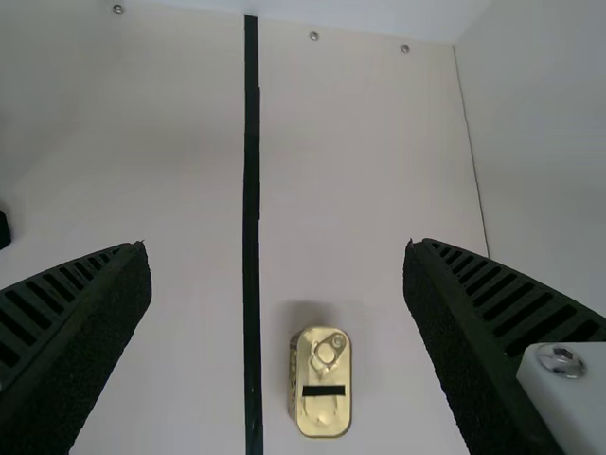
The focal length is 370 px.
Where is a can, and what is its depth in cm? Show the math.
Location: (320, 350)
Endpoints: (290, 382), (350, 382)
Size in pixels = 350 - 290 = 60 px
Physical size ≈ 5.9 cm
Depth = focal length · physical size / size in pixels = 370 · 5.9 / 60 = 36.4 cm
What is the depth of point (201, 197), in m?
0.43
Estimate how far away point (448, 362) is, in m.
0.08
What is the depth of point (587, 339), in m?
0.07
